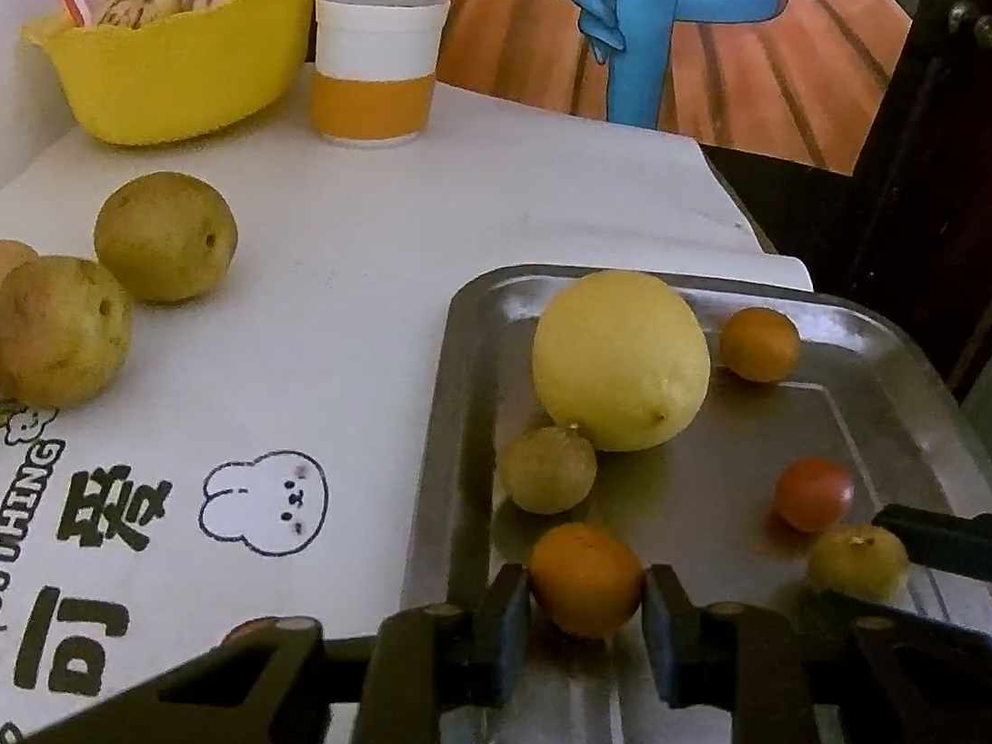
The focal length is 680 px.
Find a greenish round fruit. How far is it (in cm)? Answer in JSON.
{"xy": [548, 468], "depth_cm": 18.7}
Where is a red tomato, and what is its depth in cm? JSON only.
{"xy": [813, 494], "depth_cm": 19.8}
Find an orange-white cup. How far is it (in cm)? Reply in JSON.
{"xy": [372, 69], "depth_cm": 34.1}
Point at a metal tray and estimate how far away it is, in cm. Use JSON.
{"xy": [472, 368], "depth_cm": 22.8}
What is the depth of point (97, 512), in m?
0.161
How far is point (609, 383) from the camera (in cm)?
19.4
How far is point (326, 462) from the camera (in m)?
0.197
